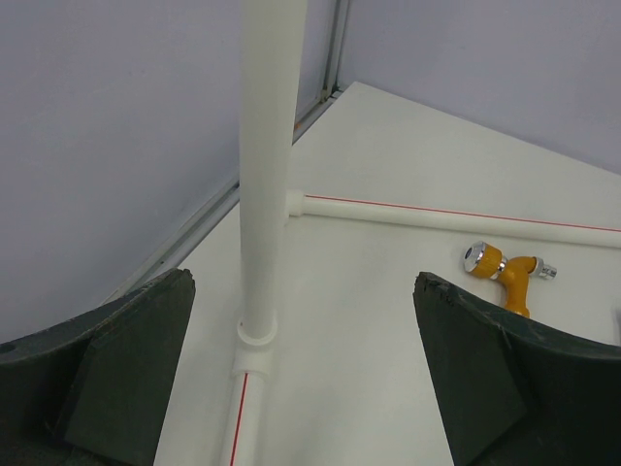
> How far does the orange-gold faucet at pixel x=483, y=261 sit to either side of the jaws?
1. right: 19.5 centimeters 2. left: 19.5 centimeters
1
